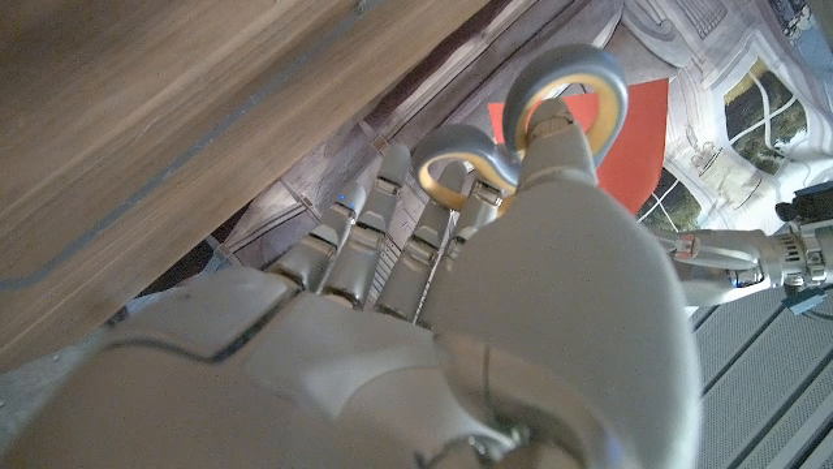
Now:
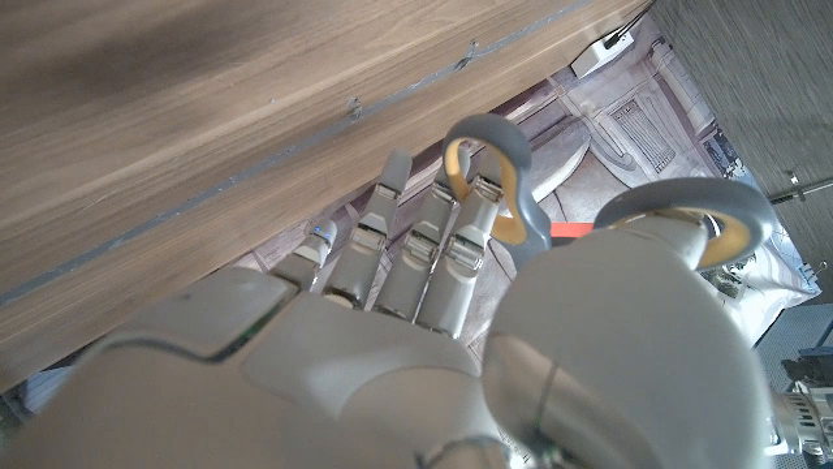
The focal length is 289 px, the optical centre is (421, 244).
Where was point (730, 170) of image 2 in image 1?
[794, 22]
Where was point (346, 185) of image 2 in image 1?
[358, 100]
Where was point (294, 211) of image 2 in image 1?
[312, 133]
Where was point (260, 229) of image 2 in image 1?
[284, 155]
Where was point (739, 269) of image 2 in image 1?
[786, 142]
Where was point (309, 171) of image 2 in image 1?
[321, 84]
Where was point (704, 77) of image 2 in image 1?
out of view
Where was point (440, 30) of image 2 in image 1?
out of view
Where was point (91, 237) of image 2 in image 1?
[147, 169]
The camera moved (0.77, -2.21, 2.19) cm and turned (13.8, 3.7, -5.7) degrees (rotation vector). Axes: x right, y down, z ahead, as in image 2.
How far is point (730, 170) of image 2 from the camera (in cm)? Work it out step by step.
Same point in image 1: (794, 22)
Lens distortion: small, but non-square pixels can throw off triangulation
Depth ≈ 82.6 cm
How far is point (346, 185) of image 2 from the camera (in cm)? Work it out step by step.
Same point in image 1: (358, 100)
Lens distortion: small, but non-square pixels can throw off triangulation
Depth ≈ 53.5 cm
